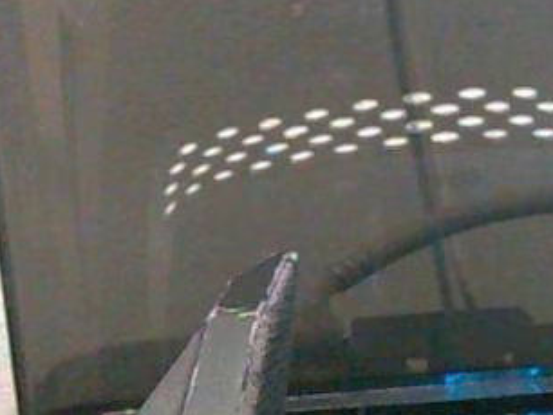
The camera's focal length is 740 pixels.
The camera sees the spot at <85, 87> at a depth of 32.1 centimetres.
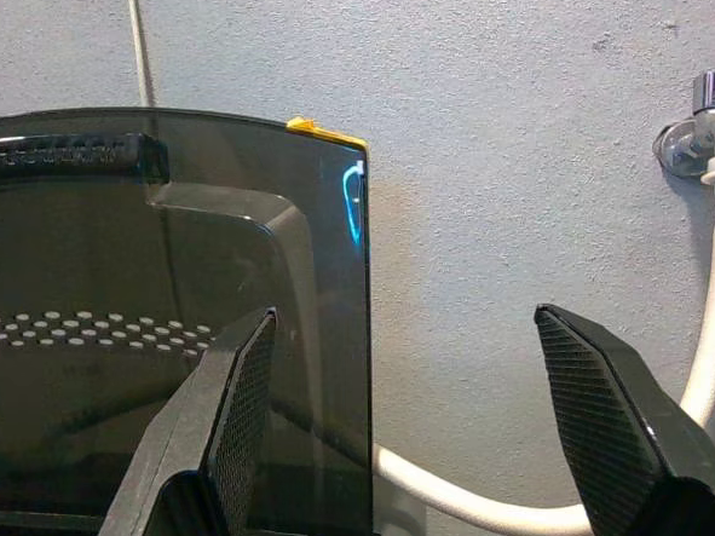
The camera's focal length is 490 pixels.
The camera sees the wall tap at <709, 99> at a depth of 37.7 centimetres.
